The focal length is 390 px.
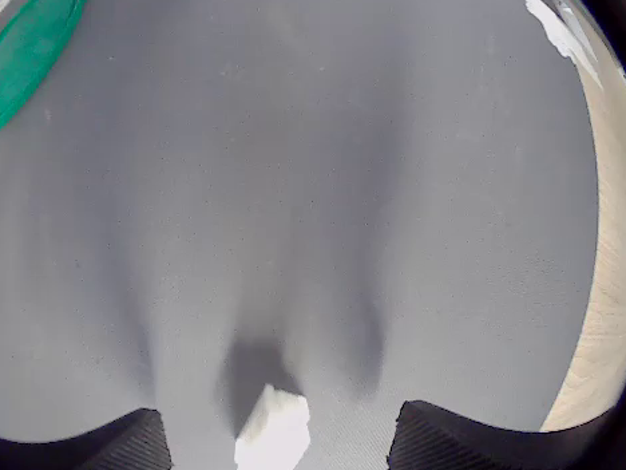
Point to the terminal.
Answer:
(272,439)

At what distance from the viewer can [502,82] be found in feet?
0.345

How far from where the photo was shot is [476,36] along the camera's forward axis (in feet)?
0.342

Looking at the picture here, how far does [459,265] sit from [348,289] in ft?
0.111

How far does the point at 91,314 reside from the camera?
0.284 feet

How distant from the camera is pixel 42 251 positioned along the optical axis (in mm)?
84

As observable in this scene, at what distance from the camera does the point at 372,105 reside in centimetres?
9.8

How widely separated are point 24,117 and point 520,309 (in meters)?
0.185

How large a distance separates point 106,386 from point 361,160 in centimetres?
9.9

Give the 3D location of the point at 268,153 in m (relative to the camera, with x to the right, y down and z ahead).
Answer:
(-0.011, -0.020, 0.094)

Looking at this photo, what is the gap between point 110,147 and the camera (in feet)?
0.288

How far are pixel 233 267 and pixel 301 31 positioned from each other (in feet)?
0.227

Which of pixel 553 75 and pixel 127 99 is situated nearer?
pixel 127 99

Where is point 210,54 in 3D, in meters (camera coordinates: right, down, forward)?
(-0.028, -0.051, 0.092)

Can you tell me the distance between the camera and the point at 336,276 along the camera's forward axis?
9.6cm

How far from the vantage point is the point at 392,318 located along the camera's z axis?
0.320ft
